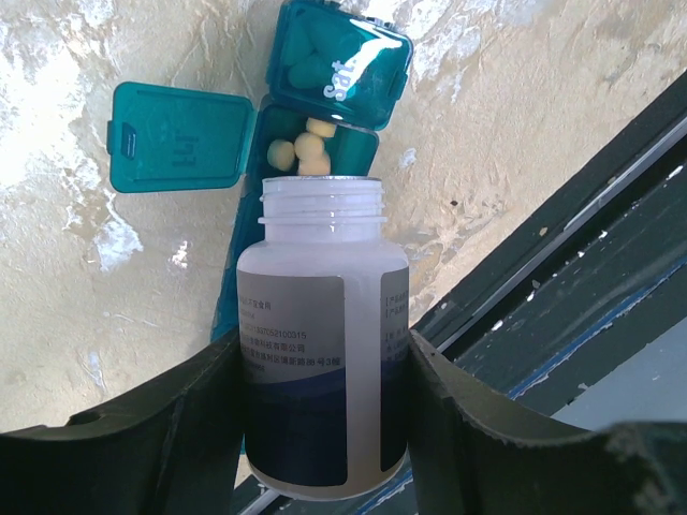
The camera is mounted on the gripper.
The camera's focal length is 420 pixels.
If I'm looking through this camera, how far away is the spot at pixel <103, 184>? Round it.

15 cm

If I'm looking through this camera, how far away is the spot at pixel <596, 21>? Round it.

15 cm

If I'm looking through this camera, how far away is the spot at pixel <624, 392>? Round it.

30 cm

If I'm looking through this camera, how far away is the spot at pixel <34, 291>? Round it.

16 cm

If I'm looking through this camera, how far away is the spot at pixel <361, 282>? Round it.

10 cm

